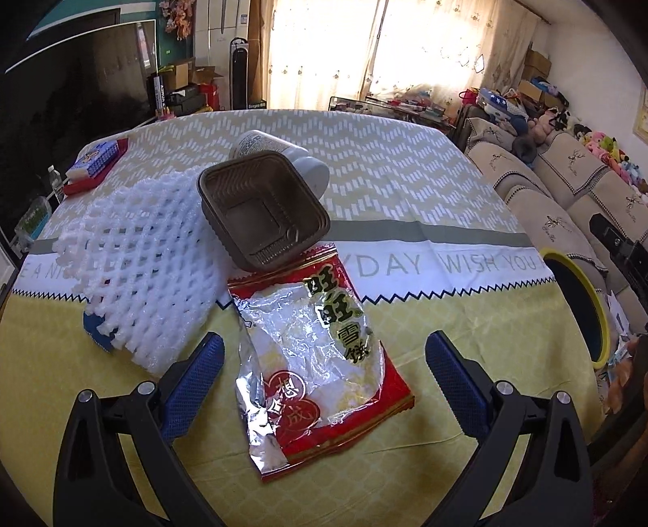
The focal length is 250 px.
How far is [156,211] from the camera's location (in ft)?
0.39

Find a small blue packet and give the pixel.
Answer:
(94,337)

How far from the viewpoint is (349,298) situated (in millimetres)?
136

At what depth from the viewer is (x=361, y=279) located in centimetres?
15.9

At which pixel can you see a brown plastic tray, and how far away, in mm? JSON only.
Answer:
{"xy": [263, 214], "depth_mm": 165}

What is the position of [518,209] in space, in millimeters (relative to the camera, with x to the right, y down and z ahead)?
(1098, -325, 1044)

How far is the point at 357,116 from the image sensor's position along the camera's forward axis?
12.55 inches

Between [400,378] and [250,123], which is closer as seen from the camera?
[400,378]

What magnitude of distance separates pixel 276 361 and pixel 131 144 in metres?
0.38

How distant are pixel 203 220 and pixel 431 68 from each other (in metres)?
2.87

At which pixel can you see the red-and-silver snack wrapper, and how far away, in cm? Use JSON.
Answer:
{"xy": [320, 365], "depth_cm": 11.5}

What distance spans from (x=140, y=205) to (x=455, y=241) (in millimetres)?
239

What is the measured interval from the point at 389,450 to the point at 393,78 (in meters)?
2.89

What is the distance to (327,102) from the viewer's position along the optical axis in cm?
224.9

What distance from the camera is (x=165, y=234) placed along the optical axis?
0.12 metres

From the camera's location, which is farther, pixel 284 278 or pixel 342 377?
pixel 284 278

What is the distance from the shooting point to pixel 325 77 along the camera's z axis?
2.06 m

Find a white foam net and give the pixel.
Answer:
(137, 263)

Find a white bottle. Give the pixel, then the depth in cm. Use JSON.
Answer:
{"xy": [310, 172], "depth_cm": 16.9}

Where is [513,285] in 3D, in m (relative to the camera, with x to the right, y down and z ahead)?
(0.170, 0.016, 0.172)

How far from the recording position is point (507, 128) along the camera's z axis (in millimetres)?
1462
